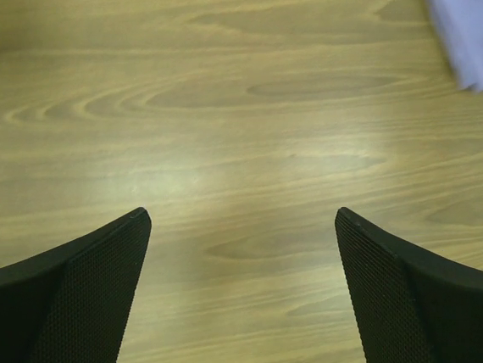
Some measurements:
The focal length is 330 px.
Query: Give the lateral move that would center the gripper on the cloth at pixel (475, 2). In centimeters, please.
Result: Right 23.1 cm
Query: Report the distance the cloth at pixel (475, 2) lies ahead of the fingertips along the gripper's heading. In centimeters, please.
Result: 26.5 cm
